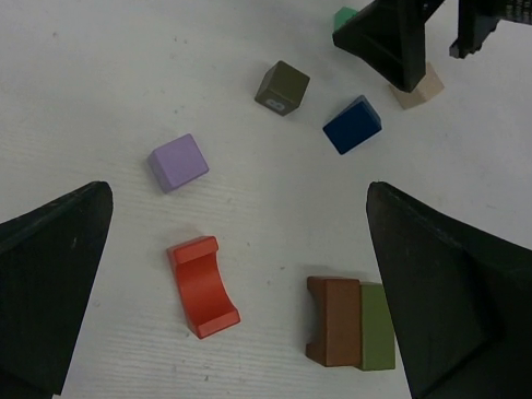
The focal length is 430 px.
Turn this picture upside down. Is the purple cube located at 177,163 then on the left or right of the olive block located at 376,319? Answer in JSON. -> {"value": "right"}
If the arm must grab whichever item is horizontally nearer the left edge of the image, which does it take, the olive block located at 376,319 or the dark olive cube located at 284,86? Answer in JSON. -> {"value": "the dark olive cube"}
Moving a pointer leftward across the image, is the red-orange arch block located at 211,313 reached after the brown block located at 334,347? Answer in JSON. -> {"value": "yes"}
Calling sorted(objects, key=lambda o: o.y) on pixel coordinates with y pointing down, which is last, the dark olive cube located at 284,86 or the red-orange arch block located at 211,313? Answer in JSON. -> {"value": "the red-orange arch block"}
Which way would a fan aimed from the dark olive cube located at 284,86 at the purple cube located at 177,163 push the air, left or right as seen by the camera? Answer in JSON. -> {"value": "left"}
